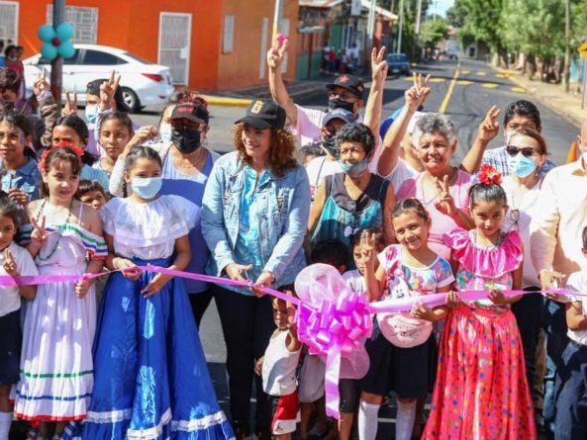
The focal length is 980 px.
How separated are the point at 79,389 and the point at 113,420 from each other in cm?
26

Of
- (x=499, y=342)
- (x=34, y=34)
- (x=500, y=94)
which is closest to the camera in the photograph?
(x=499, y=342)

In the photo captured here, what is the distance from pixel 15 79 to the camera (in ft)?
27.3

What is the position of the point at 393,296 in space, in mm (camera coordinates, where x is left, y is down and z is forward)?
(-571, 435, 5593)

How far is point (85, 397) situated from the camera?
5475 millimetres

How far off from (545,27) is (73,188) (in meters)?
63.3

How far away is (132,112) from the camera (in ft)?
84.4

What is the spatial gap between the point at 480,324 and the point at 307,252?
1138 millimetres

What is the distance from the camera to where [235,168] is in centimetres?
576

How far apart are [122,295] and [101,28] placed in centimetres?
2758

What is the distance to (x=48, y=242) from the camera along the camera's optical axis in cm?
557

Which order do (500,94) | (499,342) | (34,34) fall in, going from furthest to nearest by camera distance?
(500,94) > (34,34) > (499,342)

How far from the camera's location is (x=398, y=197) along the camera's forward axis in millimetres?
6084

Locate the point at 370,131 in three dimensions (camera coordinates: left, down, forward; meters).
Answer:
(-0.46, -0.53, 5.89)

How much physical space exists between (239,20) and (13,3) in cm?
996

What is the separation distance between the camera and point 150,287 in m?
5.57

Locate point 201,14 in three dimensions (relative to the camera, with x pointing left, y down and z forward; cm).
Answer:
(324, -725, 3459)

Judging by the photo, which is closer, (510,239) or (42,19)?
(510,239)

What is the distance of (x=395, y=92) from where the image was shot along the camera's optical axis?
4290 cm

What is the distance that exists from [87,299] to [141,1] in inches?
1100

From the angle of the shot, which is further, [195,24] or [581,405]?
[195,24]

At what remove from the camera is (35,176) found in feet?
20.3

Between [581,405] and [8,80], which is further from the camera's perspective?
[8,80]
